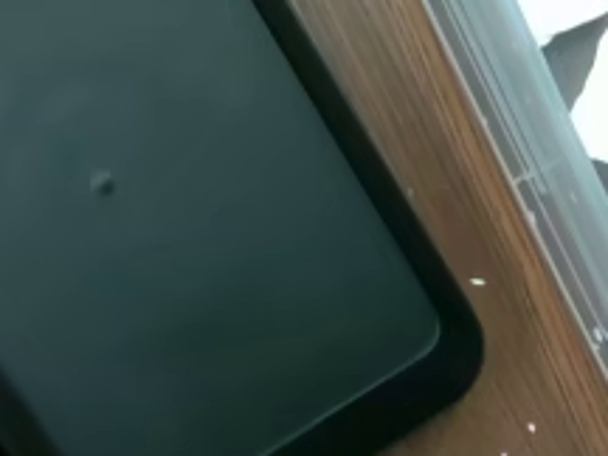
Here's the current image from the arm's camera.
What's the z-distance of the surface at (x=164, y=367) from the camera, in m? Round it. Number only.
0.37
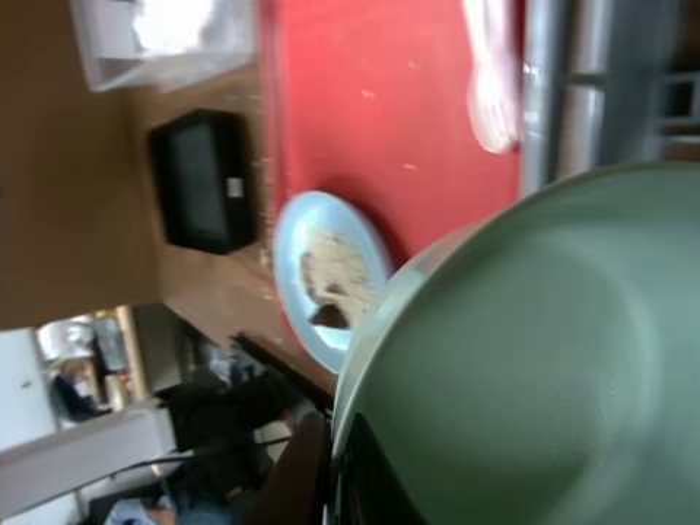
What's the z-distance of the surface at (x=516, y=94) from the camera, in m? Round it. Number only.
0.28
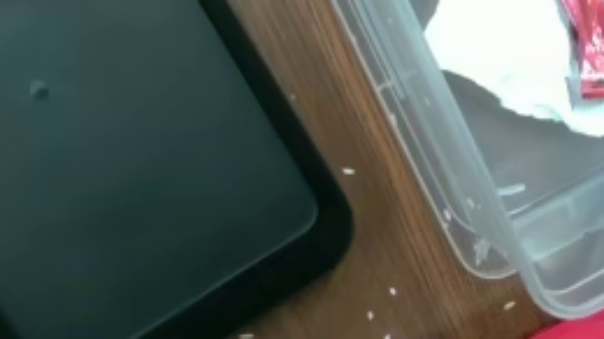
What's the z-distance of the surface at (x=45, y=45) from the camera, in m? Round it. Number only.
0.35
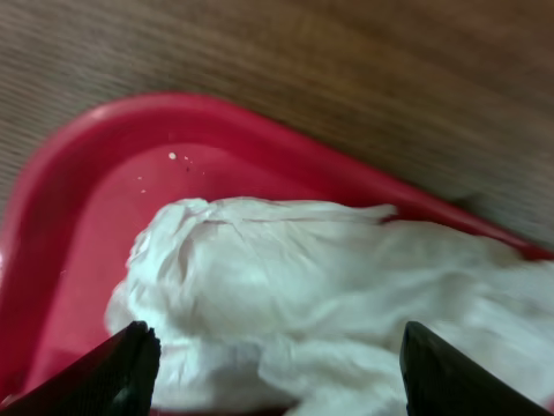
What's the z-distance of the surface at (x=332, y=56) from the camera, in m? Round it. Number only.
0.11
